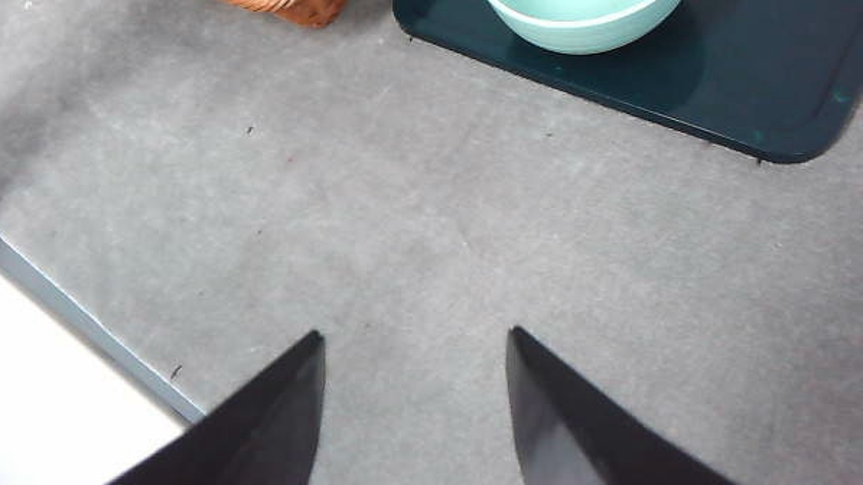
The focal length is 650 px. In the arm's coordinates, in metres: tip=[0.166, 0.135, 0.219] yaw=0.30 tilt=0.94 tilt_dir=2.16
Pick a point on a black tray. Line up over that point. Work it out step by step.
Black tray: pixel (752, 70)
Where the gripper would land: (575, 472)
Error right in the picture ~ 0.111 m
Error up in the picture ~ 0.186 m
Picture right, in the arm's axes = (cos(yaw), sin(yaw)) = (cos(0.30), sin(0.30)) = (0.955, 0.296)
Picture up, in the arm's axes = (-sin(yaw), cos(yaw)) = (-0.296, 0.955)
Move = error right * picture right + error up * picture up = 0.111 * (0.955, 0.296) + 0.186 * (-0.296, 0.955) = (0.051, 0.210) m
Target = tip + move = (0.166, 0.135) + (0.051, 0.210) = (0.217, 0.345) m
Distance to move = sqrt(0.051**2 + 0.210**2) = 0.216 m
Lined up before moving (within 0.02 m)? 0.216 >= 0.02, so no
